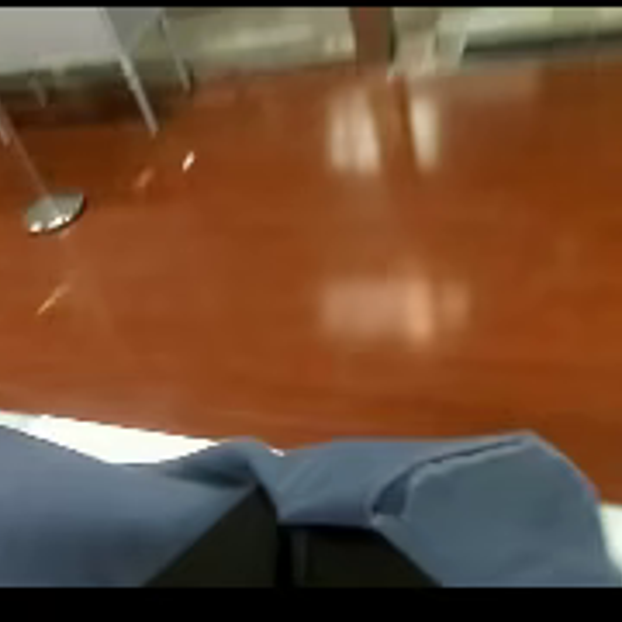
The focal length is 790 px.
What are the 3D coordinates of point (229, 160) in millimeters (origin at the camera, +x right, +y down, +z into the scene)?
(-132, -244, 1289)

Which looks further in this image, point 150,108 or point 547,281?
point 150,108

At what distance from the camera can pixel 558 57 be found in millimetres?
1266

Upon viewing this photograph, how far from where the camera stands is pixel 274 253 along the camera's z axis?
107.6cm

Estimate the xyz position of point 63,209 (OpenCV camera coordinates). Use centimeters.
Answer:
(-40.4, -16.7, 128.8)

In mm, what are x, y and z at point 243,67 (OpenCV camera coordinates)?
(-128, -459, 1509)

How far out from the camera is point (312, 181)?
46.62 inches

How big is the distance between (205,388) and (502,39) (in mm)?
798

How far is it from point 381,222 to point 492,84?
0.350 m

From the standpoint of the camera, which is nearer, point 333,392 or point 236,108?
point 333,392

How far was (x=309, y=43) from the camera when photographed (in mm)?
1461

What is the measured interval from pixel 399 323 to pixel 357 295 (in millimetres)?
78

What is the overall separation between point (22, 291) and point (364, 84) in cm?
65.5

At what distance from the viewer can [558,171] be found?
1.061 metres

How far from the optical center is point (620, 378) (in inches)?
30.81

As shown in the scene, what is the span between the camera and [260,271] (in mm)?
1056

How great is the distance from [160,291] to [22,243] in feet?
1.061

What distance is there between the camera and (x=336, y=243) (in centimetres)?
106.0

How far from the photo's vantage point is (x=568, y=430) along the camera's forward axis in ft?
2.465

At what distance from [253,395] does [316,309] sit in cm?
14.8
